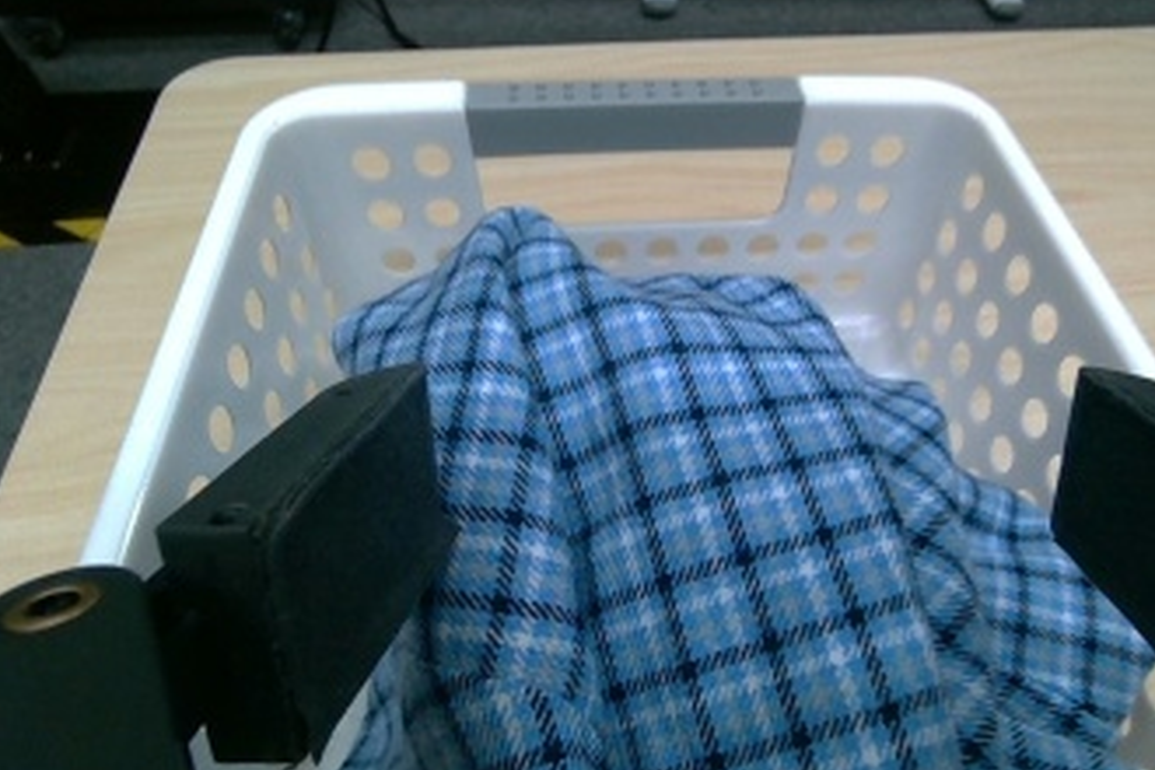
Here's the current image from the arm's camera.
> In the picture, would the grey handle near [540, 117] be moved right or left to get to the white perforated basket near [918, 232]?
Right
> Using the wrist camera's axes, express the position of the white perforated basket near [918, 232] relative to the blue checked cloth near [747, 603] as left/right, up/down and forward/back distances.
Right: 5.7cm, then up: 6.7cm, then forward: 11.2cm
> For reaching the blue checked cloth near [747, 603], does the grey handle go up or down in the picture?
Down
> quick depth q: does the grey handle need to go farther from the cam or closer to the cam to get to the blue checked cloth near [747, 603]?
Closer
> Is the grey handle too wide to fit between gripper fingers that open to 3cm?
Nope
